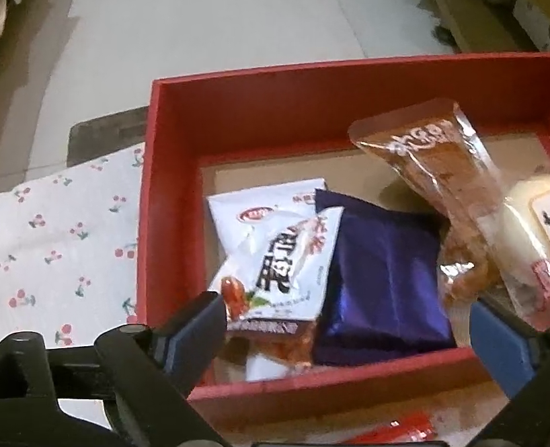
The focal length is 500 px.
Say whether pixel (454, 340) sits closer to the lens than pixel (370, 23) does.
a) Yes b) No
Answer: a)
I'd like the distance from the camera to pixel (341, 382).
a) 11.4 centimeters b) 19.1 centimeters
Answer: b)
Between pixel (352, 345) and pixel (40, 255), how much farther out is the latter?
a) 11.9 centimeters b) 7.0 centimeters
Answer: b)
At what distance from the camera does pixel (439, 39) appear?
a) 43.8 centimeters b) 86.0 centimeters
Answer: b)
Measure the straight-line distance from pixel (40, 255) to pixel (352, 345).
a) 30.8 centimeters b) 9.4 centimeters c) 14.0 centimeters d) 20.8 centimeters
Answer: d)
